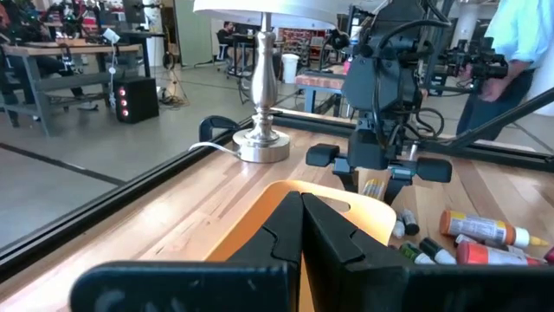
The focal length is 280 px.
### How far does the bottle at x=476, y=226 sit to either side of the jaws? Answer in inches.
I need to move sideways to line up with the bottle at x=476, y=226, and the move is 10 inches to the right.

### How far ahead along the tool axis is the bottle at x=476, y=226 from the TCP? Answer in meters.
The axial distance from the jaws to the bottle at x=476, y=226 is 0.22 meters.

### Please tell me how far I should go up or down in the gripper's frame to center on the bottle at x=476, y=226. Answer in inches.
The gripper's vertical error to the bottle at x=476, y=226, expressed in its own frame, is 6 inches down.

